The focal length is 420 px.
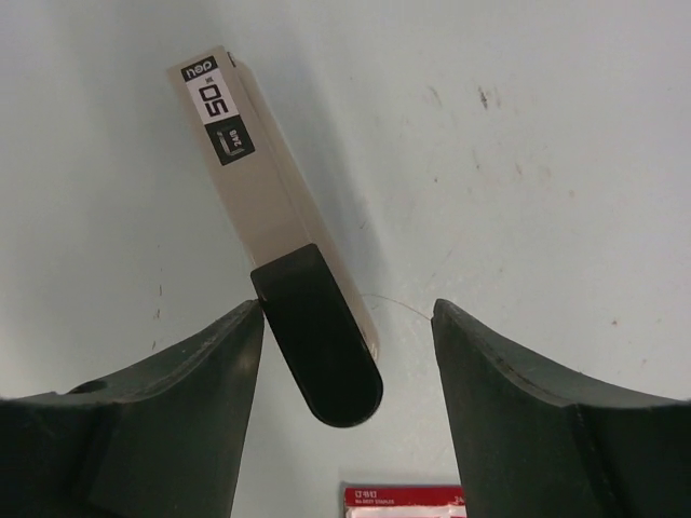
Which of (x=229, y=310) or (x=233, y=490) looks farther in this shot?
(x=229, y=310)

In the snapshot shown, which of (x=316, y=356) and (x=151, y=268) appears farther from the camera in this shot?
(x=151, y=268)

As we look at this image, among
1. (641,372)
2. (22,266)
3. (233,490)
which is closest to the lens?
(233,490)

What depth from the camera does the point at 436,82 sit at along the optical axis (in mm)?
196

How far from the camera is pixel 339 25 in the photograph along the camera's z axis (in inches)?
7.49

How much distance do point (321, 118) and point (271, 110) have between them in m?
0.023

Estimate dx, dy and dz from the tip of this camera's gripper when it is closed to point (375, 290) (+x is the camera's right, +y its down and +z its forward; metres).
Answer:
(0.016, 0.003, 0.053)

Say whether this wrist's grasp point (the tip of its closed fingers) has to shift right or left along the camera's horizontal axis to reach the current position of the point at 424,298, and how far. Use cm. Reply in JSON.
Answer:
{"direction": "right", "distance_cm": 4.1}

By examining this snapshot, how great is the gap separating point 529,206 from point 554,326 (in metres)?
0.063

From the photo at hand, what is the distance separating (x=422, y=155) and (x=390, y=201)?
0.026 metres

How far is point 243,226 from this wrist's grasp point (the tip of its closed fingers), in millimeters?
43

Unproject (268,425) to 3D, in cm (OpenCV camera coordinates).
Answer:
(-3.7, 8.6, 20.4)

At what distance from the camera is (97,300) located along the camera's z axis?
0.193 metres

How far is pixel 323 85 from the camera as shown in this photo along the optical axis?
0.192 metres

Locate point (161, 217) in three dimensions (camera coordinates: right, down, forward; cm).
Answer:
(-8.3, -1.5, 19.1)

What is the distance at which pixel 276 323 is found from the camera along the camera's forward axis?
145mm

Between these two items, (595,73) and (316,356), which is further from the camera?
(595,73)

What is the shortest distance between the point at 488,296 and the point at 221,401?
14.7cm

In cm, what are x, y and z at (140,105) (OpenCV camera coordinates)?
(-8.9, -6.4, 18.7)

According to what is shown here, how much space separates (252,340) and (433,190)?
11.4cm

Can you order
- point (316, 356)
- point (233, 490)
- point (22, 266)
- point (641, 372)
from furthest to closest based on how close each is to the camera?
1. point (641, 372)
2. point (22, 266)
3. point (316, 356)
4. point (233, 490)

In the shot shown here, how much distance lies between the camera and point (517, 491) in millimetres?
76

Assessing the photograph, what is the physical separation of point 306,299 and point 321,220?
0.197 feet

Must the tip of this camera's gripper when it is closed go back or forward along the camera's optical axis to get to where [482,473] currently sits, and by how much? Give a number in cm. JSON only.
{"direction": "back", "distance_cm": 5.6}

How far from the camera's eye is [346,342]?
0.474 feet

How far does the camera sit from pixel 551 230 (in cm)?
20.7

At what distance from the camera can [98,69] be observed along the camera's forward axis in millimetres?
184
